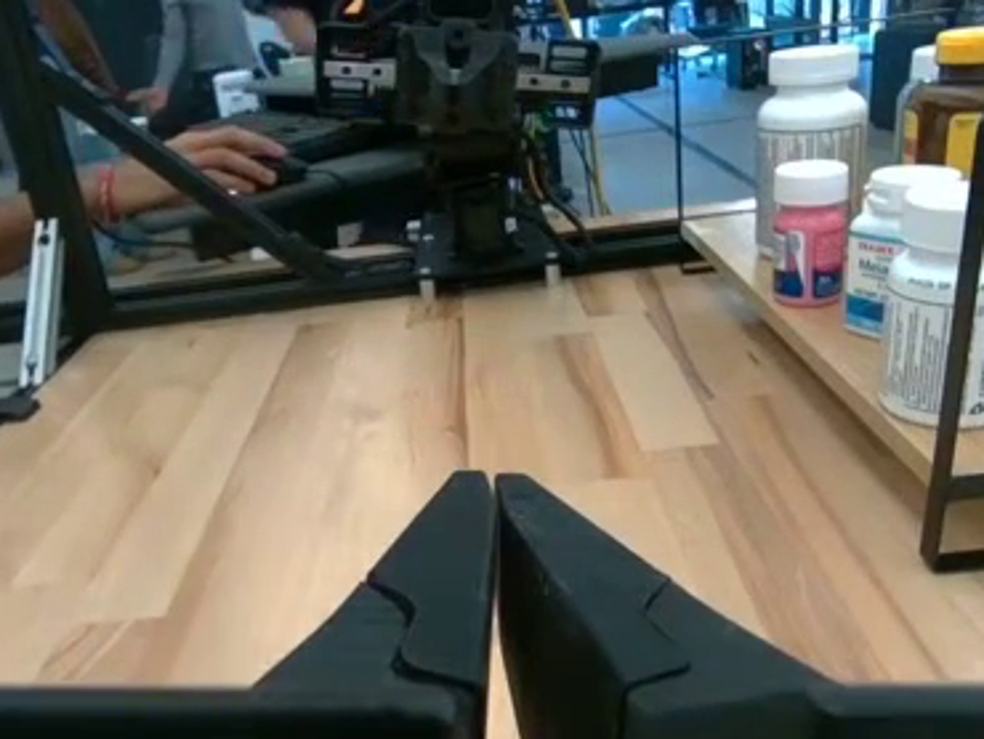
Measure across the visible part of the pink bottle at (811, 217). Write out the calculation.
Actual span ≈ 8.1 cm
Edge pixels: (811, 160), (811, 304)
Span in the image = 304 - 160 = 144 px
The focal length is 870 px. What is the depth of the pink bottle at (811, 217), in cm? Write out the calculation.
Depth = focal length × actual span / span in the image = 870 × 8.1 / 144 = 48.9 cm
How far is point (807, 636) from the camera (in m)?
0.323
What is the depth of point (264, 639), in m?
0.363
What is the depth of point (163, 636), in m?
0.374
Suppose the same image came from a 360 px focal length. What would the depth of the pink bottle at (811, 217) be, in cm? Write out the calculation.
Depth = focal length × actual span / span in the image = 360 × 8.1 / 144 = 20.2 cm
